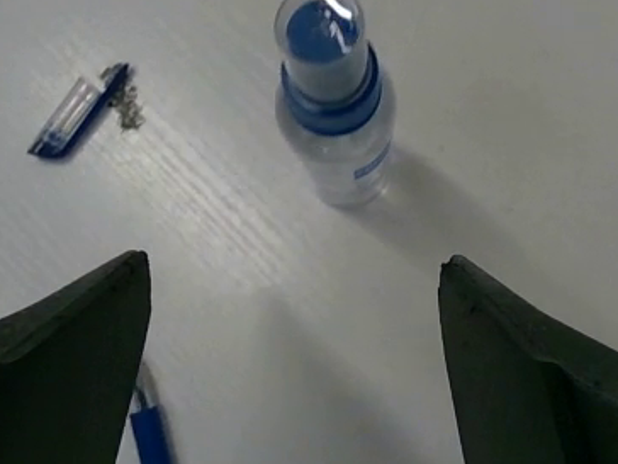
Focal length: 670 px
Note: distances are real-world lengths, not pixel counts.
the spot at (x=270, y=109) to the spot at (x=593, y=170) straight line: 12.1 cm
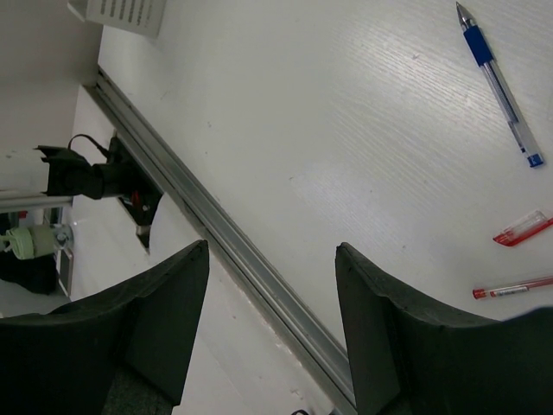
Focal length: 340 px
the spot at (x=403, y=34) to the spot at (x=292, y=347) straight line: 35.5 cm
